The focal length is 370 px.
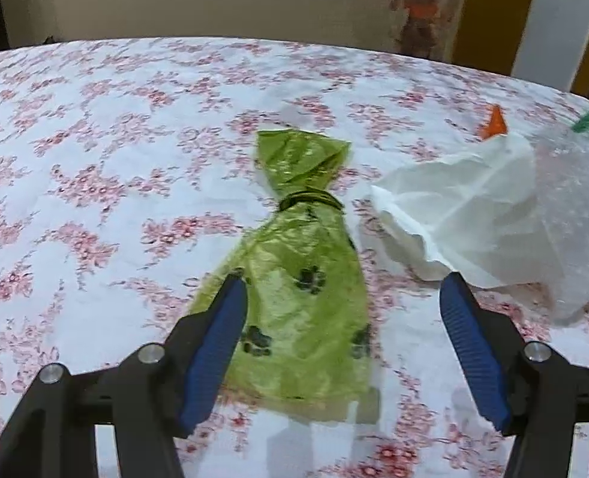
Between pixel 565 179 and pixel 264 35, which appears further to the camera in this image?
pixel 264 35

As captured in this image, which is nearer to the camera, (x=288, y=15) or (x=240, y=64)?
(x=240, y=64)

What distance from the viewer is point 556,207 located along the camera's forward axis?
0.149m

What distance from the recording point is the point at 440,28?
1.461ft

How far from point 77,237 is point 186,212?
7.8 centimetres

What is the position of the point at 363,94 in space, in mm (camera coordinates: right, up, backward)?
(67, 141, -338)

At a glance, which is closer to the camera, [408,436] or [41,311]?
[408,436]

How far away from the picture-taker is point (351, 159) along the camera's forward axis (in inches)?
10.63

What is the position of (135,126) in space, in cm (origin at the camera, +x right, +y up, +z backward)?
(-14.4, 9.4, -29.7)

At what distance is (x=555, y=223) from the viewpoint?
0.149 metres

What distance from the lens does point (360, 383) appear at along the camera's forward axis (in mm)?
144

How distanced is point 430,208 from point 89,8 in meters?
1.062

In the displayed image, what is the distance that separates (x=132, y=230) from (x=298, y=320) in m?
0.122

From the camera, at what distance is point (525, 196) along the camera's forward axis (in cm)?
15.1

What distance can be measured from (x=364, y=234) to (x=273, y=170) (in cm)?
7.6

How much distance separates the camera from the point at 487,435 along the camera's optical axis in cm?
13.9

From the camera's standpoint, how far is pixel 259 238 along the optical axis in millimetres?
195

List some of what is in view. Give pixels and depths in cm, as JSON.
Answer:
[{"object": "small orange scrap", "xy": [495, 123], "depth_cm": 23.6}, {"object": "green paw-print bag", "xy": [304, 231], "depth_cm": 19.5}, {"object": "flowered tablecloth", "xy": [47, 182], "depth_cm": 24.7}, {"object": "white bag", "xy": [467, 207], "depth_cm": 18.8}]
